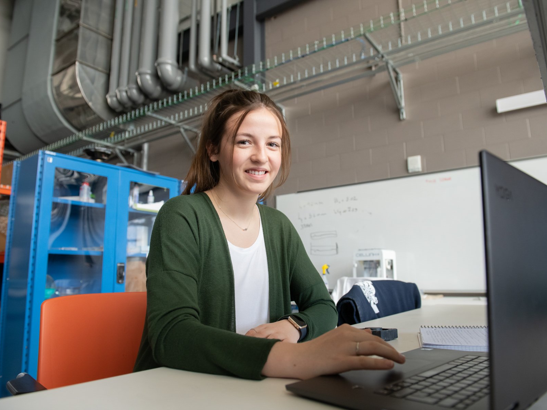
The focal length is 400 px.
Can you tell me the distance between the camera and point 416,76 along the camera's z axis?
9.34 ft

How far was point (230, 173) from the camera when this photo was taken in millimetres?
1027

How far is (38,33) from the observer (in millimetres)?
4978

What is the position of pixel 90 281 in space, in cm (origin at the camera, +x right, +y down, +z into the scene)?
(-131, 55, 287)

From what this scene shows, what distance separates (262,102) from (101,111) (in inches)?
152

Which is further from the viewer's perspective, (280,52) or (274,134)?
(280,52)

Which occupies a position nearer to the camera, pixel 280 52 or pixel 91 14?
pixel 280 52

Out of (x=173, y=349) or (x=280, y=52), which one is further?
(x=280, y=52)

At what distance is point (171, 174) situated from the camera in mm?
4243

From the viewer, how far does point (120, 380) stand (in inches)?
21.3

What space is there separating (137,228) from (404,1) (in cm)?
268

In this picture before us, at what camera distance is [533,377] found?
15.6 inches

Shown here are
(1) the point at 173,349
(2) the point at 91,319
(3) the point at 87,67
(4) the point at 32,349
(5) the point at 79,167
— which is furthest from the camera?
(3) the point at 87,67

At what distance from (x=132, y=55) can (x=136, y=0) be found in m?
0.76

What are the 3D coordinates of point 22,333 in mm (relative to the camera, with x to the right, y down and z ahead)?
(-1460, 750, 2341)

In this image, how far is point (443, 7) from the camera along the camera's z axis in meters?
2.21

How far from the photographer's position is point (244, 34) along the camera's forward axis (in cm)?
381

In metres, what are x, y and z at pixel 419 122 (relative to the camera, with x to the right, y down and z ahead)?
(1.02, -0.57, 2.79)

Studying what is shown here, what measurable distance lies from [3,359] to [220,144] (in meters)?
2.32

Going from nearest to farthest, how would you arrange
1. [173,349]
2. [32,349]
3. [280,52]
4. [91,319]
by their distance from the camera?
[173,349]
[91,319]
[32,349]
[280,52]

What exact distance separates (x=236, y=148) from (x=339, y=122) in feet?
7.58

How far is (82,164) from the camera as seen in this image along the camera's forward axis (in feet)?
9.15

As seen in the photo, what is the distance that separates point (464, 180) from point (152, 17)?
345cm
